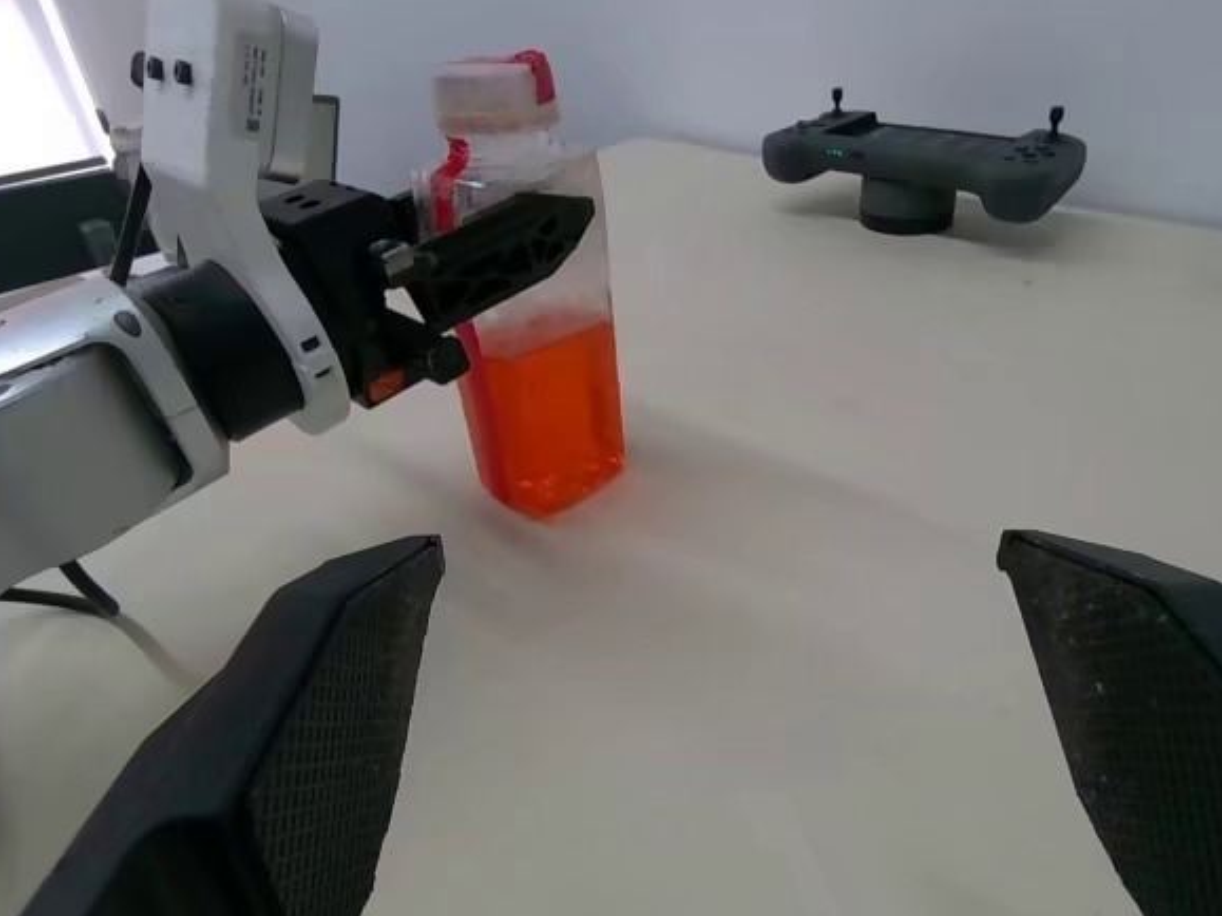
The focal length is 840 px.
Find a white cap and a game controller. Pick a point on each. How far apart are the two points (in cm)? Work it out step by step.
White cap: at (484, 93), depth: about 24.1 cm
Game controller: at (910, 167), depth: about 52.6 cm
Difference in the image plane: about 23.5 cm
Depth difference = 52.6 - 24.1 = 28.5 cm
Straight-line distance = sqrt(difference in the image plane^2 + depth difference^2) = sqrt(23.5^2 + 28.5^2) = 36.9 cm
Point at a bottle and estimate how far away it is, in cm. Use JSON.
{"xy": [539, 387], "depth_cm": 29.6}
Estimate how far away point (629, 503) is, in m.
0.329
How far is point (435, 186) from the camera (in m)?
0.248
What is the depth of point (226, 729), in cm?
6.1
